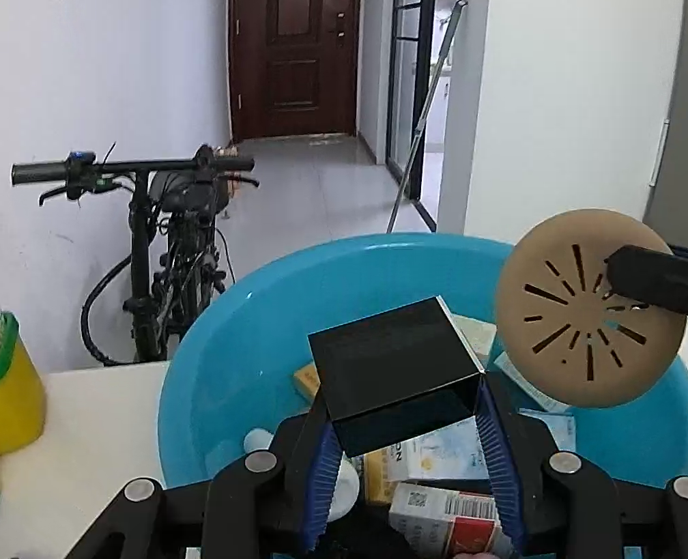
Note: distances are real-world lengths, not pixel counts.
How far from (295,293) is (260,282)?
31mm

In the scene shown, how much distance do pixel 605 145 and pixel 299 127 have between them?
120.66 inches

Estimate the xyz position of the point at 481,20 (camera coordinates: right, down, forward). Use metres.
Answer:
(0.432, -0.883, 1.162)

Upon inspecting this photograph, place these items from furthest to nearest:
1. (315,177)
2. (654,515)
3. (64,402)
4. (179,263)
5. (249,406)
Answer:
(315,177)
(179,263)
(64,402)
(249,406)
(654,515)

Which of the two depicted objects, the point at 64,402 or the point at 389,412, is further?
the point at 64,402

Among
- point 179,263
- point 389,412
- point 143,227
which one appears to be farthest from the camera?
point 179,263

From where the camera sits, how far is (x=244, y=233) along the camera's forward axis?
2.365 metres

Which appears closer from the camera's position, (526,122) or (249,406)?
(249,406)

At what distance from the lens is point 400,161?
2928mm

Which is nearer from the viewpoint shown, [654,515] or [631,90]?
[654,515]

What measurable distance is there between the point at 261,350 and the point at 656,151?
6.259ft

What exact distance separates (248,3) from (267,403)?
3965mm

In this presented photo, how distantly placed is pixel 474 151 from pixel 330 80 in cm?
276.7

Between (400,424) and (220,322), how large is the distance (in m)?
0.213

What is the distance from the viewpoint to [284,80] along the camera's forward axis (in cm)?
362.6

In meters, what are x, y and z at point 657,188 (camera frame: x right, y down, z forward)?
(1.393, -0.419, 1.462)

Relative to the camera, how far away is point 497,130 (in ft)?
4.412

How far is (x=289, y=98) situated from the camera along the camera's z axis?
3725 millimetres

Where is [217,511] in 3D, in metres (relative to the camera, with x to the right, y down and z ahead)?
(-0.024, 0.041, 0.064)

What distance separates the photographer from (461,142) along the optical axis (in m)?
1.491

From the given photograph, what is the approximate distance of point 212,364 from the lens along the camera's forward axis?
0.880 ft

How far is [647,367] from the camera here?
12.4 centimetres

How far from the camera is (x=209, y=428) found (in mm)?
235
